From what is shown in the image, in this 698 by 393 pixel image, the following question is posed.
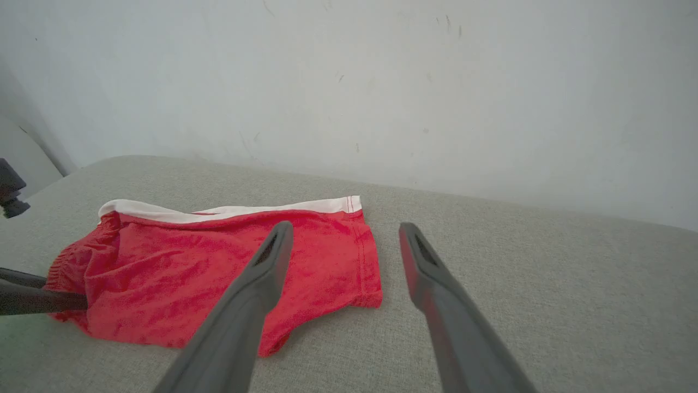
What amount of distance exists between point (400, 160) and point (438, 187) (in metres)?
0.094

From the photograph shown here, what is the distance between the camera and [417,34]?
38.8 centimetres

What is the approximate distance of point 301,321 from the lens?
0.687 feet

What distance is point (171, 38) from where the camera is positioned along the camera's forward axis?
1.649 ft

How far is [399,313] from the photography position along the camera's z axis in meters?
0.230

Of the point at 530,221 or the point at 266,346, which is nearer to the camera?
the point at 266,346

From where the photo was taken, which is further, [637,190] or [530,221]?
[637,190]

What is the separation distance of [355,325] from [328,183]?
238mm

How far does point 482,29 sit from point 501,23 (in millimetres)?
24

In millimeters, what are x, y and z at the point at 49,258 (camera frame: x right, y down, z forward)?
(-340, 70, 291)

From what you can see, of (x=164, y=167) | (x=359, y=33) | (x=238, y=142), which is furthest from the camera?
(x=238, y=142)

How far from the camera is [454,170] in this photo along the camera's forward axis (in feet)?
1.660

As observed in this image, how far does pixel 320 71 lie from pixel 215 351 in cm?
47.5

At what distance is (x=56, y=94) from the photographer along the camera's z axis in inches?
27.40

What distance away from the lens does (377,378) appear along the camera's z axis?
0.624 feet

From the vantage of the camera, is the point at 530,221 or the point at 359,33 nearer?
the point at 530,221

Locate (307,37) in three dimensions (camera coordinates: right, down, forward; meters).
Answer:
(-0.064, -0.260, 0.435)

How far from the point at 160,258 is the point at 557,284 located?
0.388m

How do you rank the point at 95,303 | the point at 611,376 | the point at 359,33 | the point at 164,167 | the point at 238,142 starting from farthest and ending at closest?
1. the point at 238,142
2. the point at 164,167
3. the point at 359,33
4. the point at 95,303
5. the point at 611,376

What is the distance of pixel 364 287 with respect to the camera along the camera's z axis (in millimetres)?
236

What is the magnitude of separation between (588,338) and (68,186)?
28.61 inches

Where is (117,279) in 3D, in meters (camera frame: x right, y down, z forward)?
(-0.206, 0.074, 0.235)

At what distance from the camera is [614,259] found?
0.281 meters
